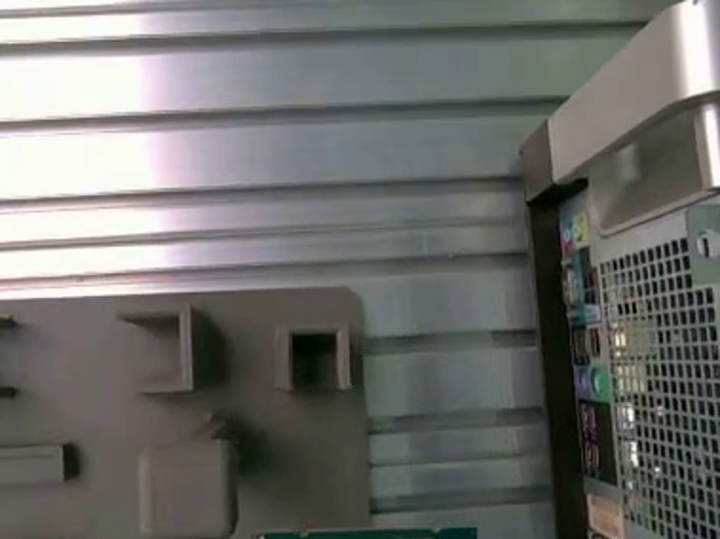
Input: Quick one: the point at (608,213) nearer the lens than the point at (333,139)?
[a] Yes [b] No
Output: a
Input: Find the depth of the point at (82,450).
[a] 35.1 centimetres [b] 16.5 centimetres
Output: a
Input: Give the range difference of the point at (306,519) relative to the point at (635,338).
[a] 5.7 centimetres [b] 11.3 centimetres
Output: a
